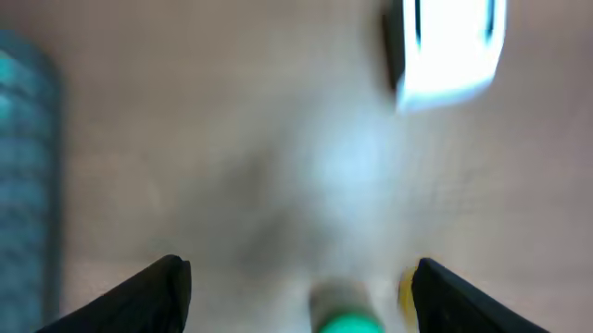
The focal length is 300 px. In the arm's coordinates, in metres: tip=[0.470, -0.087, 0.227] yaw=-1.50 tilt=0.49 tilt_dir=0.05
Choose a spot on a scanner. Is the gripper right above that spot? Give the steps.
Scanner: at (448, 46)
Going straight down, the gripper lands at: (293, 205)
Gap right in the image ≈ 0.136 m
Gap up in the image ≈ 0.147 m
Image right, in the arm's axes = (cos(yaw), sin(yaw)) = (cos(-1.50), sin(-1.50)) = (0.071, -0.997)
Image up, in the arm's axes = (-sin(yaw), cos(yaw)) = (0.997, 0.071)
Move = gap right × image right + gap up × image up = 0.136 × (0.071, -0.997) + 0.147 × (0.997, 0.071) = (0.156, -0.125) m
New position = tip + move = (0.470, -0.087) + (0.156, -0.125) = (0.626, -0.212) m
Length of the move = √(0.156² + (-0.125)²) = 0.200 m
Lined up (within 0.02 m)? 0.200 ≥ 0.02, so no
